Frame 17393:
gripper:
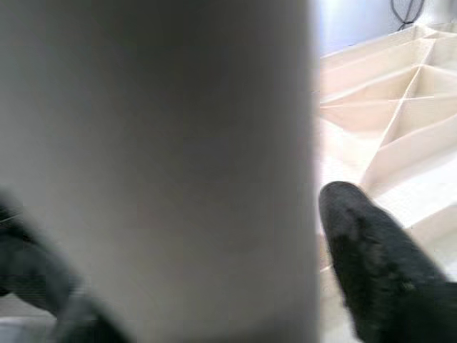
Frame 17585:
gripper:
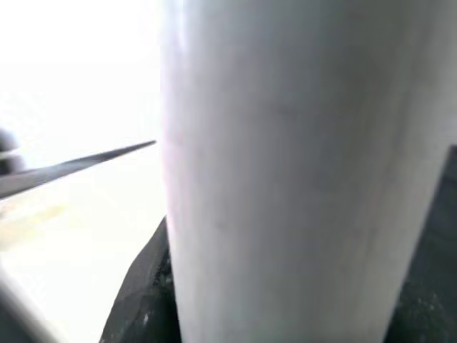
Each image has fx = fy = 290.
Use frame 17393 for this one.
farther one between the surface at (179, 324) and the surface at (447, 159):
The surface at (447, 159)
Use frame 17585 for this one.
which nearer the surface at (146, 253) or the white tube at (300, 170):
The white tube at (300, 170)
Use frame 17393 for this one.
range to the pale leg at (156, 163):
0.043 m
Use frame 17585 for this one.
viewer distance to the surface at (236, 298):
0.057 m
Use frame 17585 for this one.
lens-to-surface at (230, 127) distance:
0.045 m
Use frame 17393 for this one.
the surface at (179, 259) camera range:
0.051 m
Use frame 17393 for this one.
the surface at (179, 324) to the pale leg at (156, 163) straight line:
0.036 m
